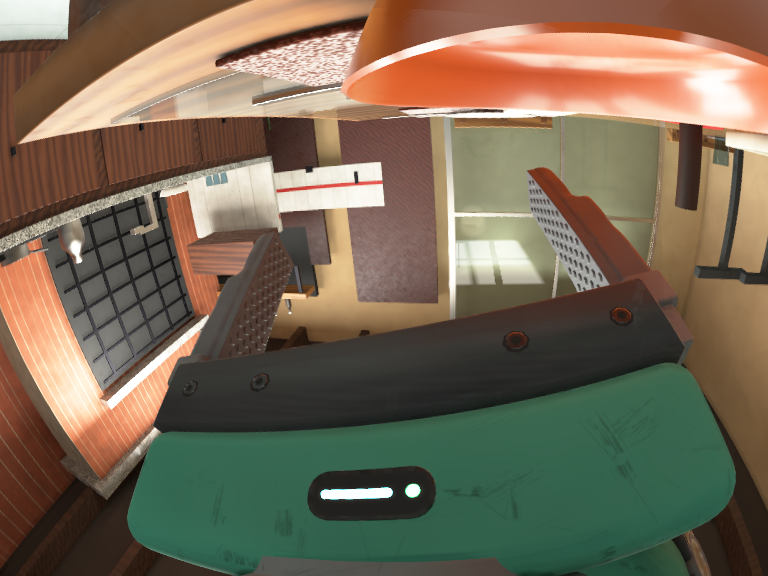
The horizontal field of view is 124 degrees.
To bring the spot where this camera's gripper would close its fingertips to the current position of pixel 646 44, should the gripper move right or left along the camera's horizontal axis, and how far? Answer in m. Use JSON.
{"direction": "right", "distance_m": 0.142}

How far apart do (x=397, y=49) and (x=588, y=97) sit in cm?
20.6

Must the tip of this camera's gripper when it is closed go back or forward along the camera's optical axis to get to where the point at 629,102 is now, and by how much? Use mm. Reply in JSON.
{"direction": "forward", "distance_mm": 29}

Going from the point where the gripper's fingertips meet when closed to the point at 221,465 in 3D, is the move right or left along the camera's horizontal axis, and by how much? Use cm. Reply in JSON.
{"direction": "left", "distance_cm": 3.7}

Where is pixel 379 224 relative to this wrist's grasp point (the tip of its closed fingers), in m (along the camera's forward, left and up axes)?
(3.431, 0.053, 0.616)

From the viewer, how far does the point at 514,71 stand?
19.6 centimetres

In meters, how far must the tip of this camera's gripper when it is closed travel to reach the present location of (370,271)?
3.681

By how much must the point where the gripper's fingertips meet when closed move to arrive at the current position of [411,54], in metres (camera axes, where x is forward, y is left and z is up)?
(-0.084, 0.002, 0.020)

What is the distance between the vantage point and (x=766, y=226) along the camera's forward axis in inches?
69.82

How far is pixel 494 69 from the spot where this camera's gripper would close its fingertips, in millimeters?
138

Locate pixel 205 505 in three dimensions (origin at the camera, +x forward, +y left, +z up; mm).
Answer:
(48, 31, -38)

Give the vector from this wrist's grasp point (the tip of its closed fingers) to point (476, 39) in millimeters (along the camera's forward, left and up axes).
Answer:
(-96, -10, 16)

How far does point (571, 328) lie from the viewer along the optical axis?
5.6 cm

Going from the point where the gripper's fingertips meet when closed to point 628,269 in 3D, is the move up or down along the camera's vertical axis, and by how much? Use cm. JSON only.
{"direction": "down", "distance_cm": 2.5}

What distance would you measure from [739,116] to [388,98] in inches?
8.00

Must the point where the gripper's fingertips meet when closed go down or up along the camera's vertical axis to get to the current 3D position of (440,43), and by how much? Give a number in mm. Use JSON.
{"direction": "up", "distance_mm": 18}

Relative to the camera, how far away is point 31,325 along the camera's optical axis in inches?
64.56

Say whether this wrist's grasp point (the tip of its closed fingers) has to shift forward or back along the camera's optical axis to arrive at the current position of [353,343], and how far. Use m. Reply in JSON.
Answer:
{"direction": "back", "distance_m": 0.080}

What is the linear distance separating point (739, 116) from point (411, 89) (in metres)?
0.195

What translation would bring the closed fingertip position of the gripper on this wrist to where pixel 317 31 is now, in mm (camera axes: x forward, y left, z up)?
(18, 46, 119)
